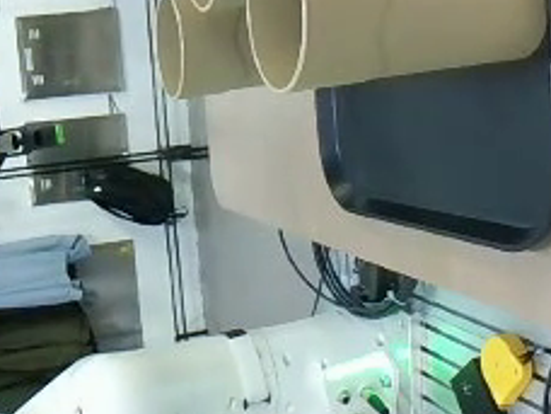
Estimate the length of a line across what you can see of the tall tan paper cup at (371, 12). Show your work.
Physical size ~ 17.0 cm
Opposite edges: (250, 12), (544, 12)
Apparent size = 544 - 250 = 294 px
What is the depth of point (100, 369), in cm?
93.0
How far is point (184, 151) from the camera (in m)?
4.367
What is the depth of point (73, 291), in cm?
413.3
